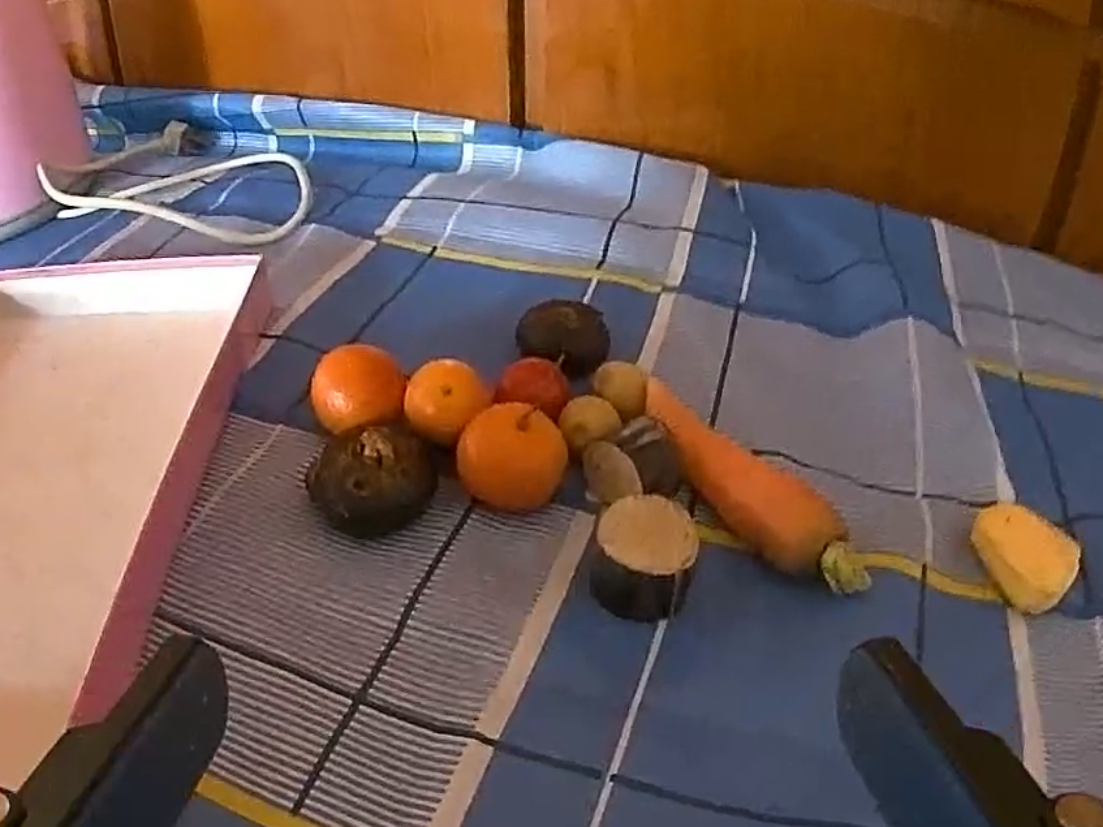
Question: If I put my fingers on the left side of the small red fruit seen at 535,380, from the camera's view, are they between the small red fruit seen at 535,380 and the yellow chunk?
A: yes
B: no
Answer: B

Question: Is this statement true or false: the carrot is not to the right of the small red fruit seen at 535,380?
A: false
B: true
Answer: A

Question: If someone viewed this photo upside down, would the small red fruit seen at 535,380 look lower than the yellow chunk to them?
A: no
B: yes
Answer: B

Question: Tap the carrot on its side nearest the dark wrinkled round fruit seen at 369,481. Does it scoot left or right as the camera sees it?
A: right
B: left
Answer: A

Question: In standard image pixel coordinates, would the check x(the dark wrinkled round fruit seen at 369,481) < x(the yellow chunk) pass?
A: no
B: yes
Answer: B

